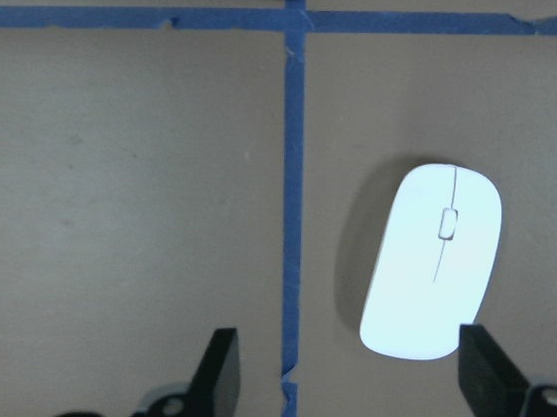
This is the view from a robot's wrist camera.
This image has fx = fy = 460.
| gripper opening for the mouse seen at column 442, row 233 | 2.3 in |
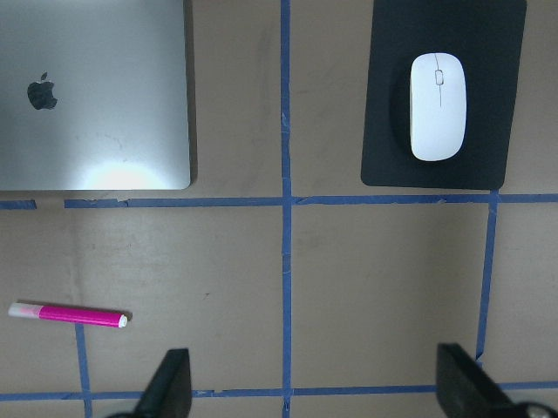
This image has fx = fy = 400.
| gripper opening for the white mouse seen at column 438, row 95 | 2.3 in |
